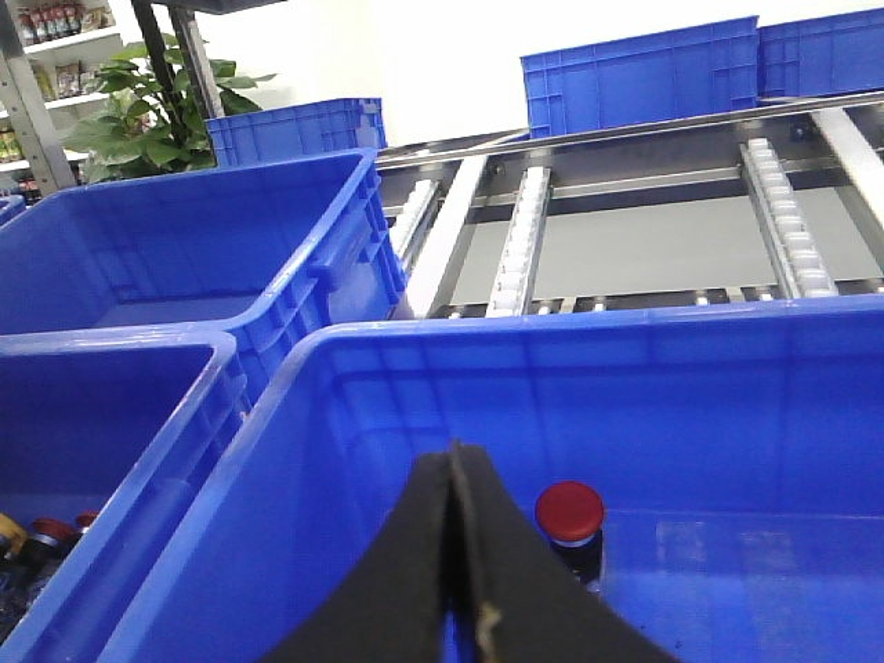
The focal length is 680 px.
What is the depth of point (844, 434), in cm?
39.0
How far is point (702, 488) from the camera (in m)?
0.437
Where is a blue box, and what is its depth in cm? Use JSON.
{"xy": [698, 69], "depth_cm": 128.5}
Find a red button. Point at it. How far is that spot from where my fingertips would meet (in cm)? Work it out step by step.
Where the fingertips would meet: at (455, 502), depth: about 11.7 cm
Red button: at (569, 511), depth: about 38.6 cm
Forward = object depth - fingertip depth = 38.6 - 11.7 = 26.9 cm
Right of the fingertips: about 7.2 cm
Down from the fingertips: about 7.9 cm
Straight-line distance = sqrt(forward^2 + right^2 + down^2) = sqrt(26.9^2 + 7.2^2 + 7.9^2) = 28.9 cm
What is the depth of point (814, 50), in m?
1.527
